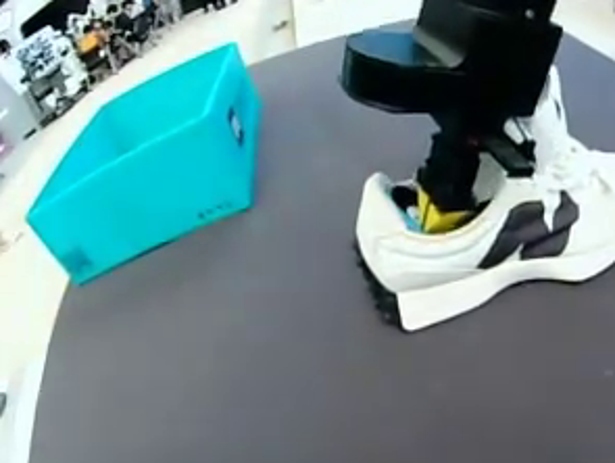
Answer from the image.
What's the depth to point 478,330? 32.5 cm or so.
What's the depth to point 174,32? 632.2 cm or so.
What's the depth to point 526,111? 23.4 cm or so.
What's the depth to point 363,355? 34.7 cm or so.
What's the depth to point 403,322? 34.4 cm or so.
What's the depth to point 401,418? 29.5 cm or so.
